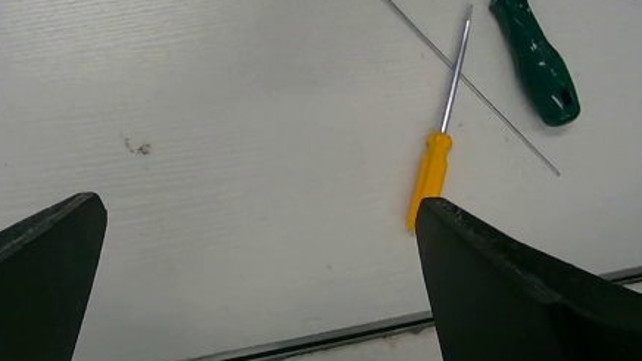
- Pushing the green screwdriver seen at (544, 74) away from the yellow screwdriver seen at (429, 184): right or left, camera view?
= right
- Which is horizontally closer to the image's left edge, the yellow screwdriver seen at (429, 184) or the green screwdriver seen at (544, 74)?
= the yellow screwdriver
